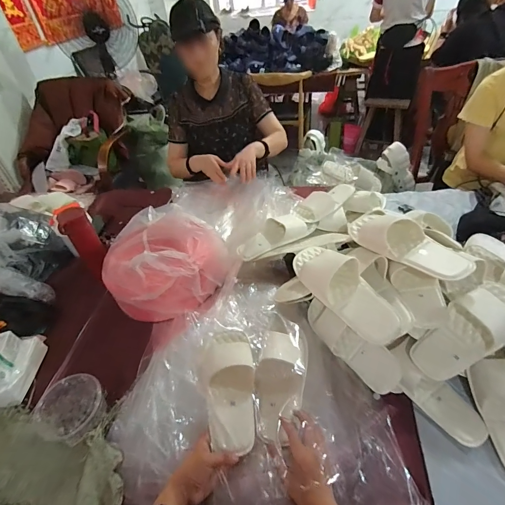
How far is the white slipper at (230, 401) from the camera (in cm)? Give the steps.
Edges: (228, 330), (239, 457)
True size parallel to the image plane ≈ 24.2 cm
Size in the image = sqrt((239 - 228)^2 + (457 - 330)^2) = 127 px
Focal length ≈ 300 px
Distance = focal length * true size / size in the image = 300 * 24.2 / 127 = 57.2 cm
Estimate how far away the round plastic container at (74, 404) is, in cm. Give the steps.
Edges: (96, 377), (56, 433)
True size parallel to the image plane ≈ 12.8 cm
Size in the image = sqrt((96 - 56)^2 + (433 - 377)^2) = 69 px
Distance = focal length * true size / size in the image = 300 * 12.8 / 69 = 55.7 cm
